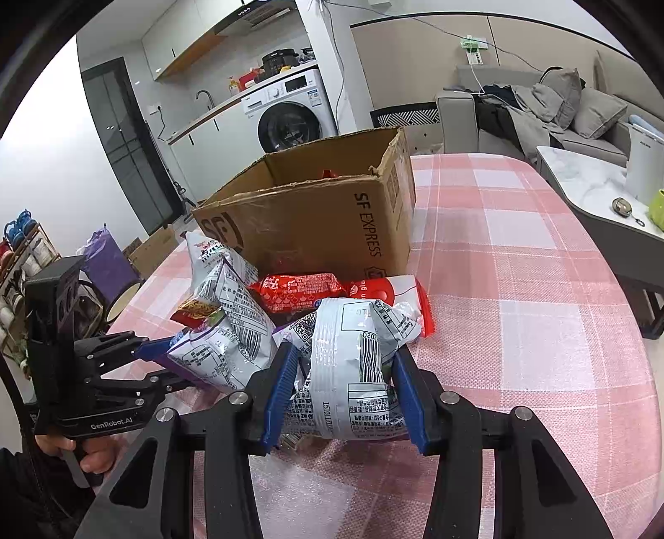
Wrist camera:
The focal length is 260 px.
1. Depth check: which is nearer the camera, the spot at column 374, row 112 or the spot at column 263, row 438?
spot at column 263, row 438
2. How far away does the spot at column 417, row 149 sit from the point where this was shot? Use meters. Just the number.
2.39
3. Identify the one closer to the camera: the spot at column 306, row 252 or the spot at column 211, row 313.
spot at column 211, row 313
4. Q: distance between the spot at column 365, row 74 and the spot at column 211, row 313? Use meters. Just the number.
2.89
5. Which is farther away in this picture, the spot at column 365, row 74 or the spot at column 149, row 149?
spot at column 149, row 149
6. what is distance between the spot at column 306, row 252 and the spot at column 417, row 149
Use meters. Just the number.
2.64
7. I need the actual distance from the spot at column 149, row 149 to the spot at column 263, row 438, not the on-screen one. Use meters. Just the number.
3.80
